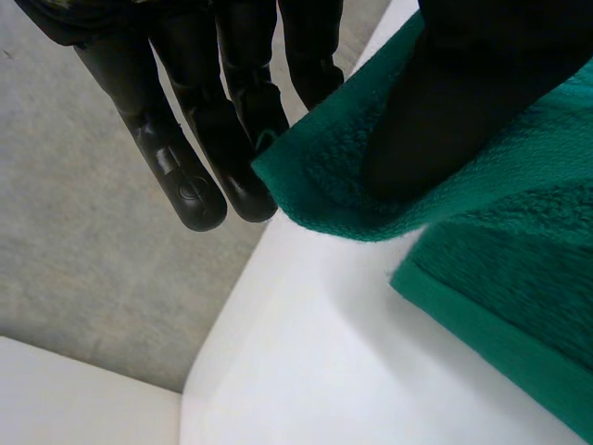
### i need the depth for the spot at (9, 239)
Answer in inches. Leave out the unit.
18.0

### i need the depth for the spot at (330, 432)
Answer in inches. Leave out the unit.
7.7

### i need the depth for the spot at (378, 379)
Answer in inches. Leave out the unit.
7.2

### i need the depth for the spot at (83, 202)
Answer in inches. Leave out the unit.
18.6

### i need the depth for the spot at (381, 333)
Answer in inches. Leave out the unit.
7.8

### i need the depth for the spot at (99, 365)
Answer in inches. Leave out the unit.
20.3

